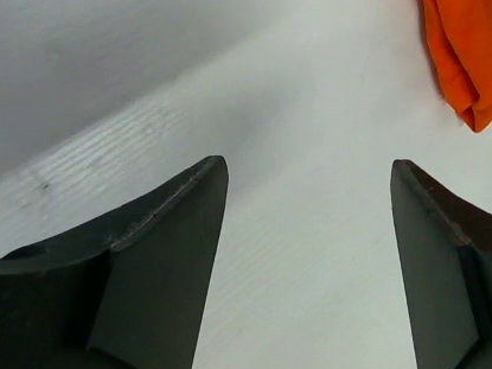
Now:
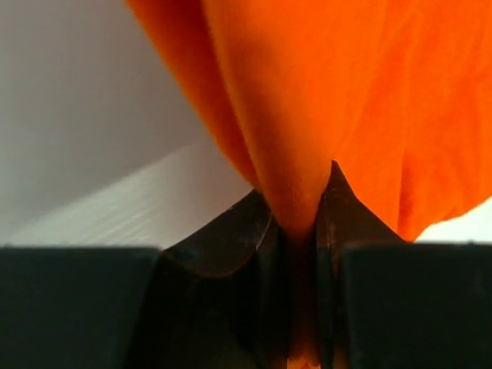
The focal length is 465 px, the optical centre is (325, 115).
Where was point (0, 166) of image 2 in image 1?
[238, 36]
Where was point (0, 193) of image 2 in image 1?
[236, 56]
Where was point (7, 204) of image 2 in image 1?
[239, 64]
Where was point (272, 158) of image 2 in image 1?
moved
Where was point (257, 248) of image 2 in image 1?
on the gripper
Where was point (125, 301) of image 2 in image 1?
on the gripper
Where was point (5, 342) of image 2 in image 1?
on the gripper
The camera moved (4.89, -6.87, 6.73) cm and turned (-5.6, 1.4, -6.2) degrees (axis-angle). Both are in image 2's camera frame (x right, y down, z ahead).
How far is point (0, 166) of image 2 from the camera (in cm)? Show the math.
In image 1: (238, 36)
Lens distortion: too large to triangulate
Depth by eye ≈ 11.9 cm
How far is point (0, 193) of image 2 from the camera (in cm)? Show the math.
In image 1: (236, 56)
Lens distortion: too large to triangulate
Depth by eye ≈ 12.2 cm
